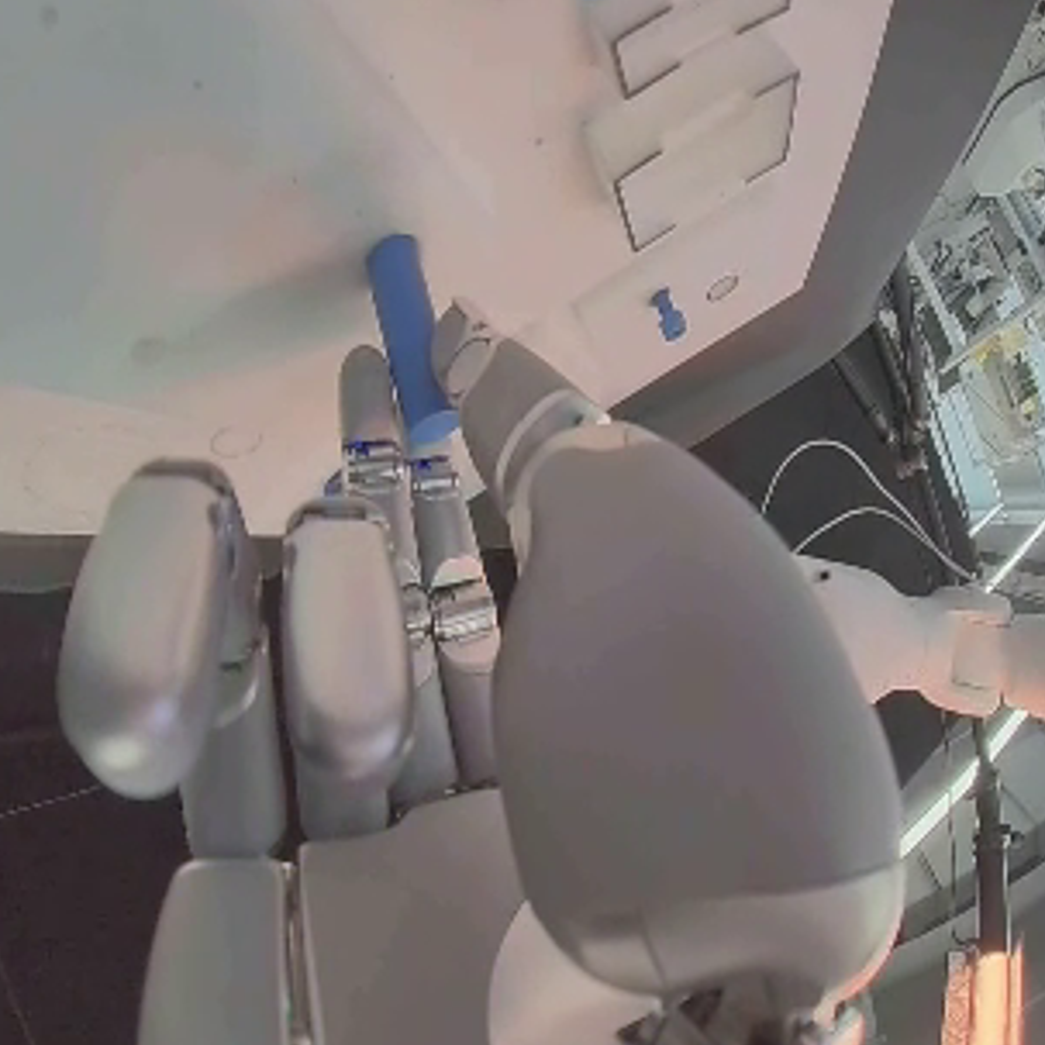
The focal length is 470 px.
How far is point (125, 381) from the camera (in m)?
0.122
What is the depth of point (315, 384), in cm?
18.2
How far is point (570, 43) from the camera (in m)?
0.101
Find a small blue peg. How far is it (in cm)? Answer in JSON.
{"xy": [401, 336], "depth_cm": 12.4}
